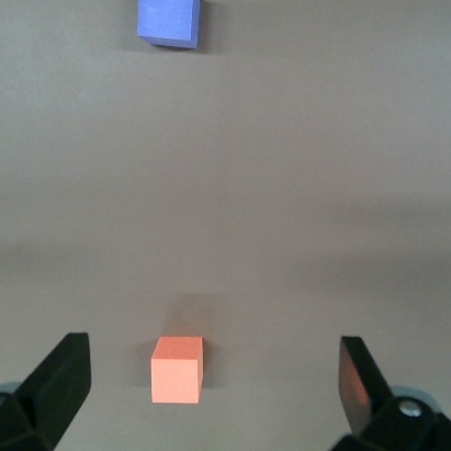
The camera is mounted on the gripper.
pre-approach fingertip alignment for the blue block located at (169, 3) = left by 7 centimetres / up by 23 centimetres
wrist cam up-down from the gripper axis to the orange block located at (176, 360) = down by 20 centimetres
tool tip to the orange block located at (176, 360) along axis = 36 centimetres
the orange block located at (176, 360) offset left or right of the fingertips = left by 8 centimetres
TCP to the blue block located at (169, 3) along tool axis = 33 centimetres
